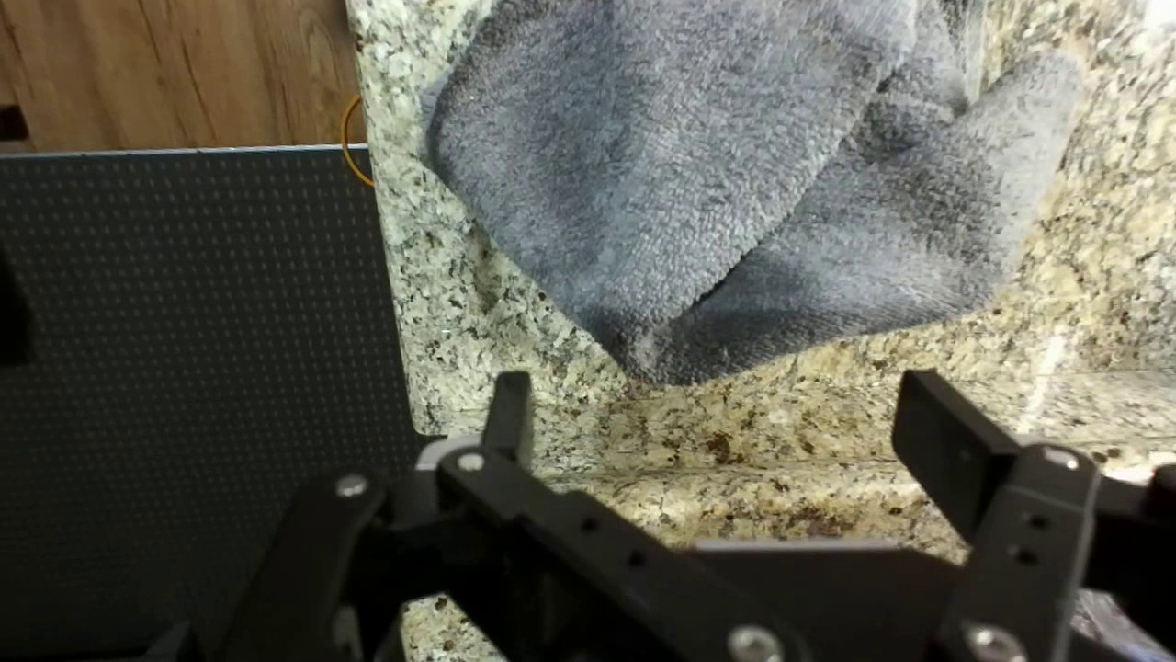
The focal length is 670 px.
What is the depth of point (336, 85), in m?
1.152
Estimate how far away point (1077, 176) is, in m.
0.419
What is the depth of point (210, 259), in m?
1.261
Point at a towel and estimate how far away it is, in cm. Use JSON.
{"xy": [672, 165], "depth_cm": 23.4}
